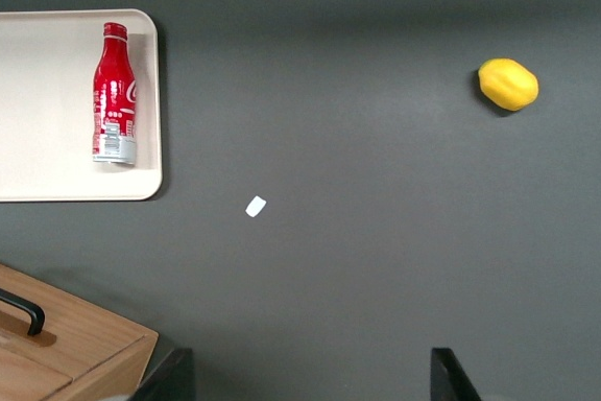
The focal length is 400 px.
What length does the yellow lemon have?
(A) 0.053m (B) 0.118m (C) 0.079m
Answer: (C)
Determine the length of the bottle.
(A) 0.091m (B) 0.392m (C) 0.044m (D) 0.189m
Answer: (D)
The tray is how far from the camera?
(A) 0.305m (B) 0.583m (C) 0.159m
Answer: (B)
